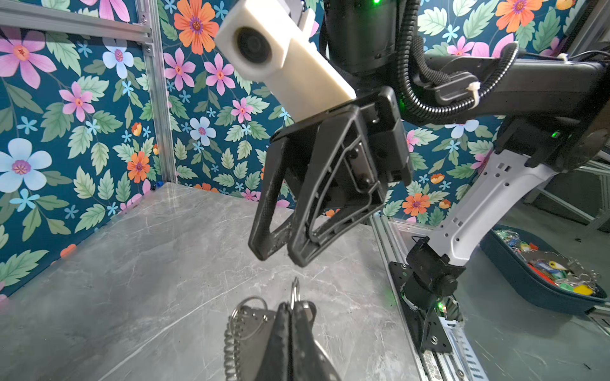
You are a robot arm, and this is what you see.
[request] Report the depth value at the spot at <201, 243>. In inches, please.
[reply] It's roughly 20.9in from the lens.
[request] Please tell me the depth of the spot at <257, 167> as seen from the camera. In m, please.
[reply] Roughly 0.738m.
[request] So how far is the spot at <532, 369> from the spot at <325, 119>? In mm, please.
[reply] Close to 636mm.
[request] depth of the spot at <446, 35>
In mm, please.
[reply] Estimated at 512mm.
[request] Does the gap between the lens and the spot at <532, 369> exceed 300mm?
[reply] yes
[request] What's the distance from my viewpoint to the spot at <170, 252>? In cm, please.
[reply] 49.6cm.
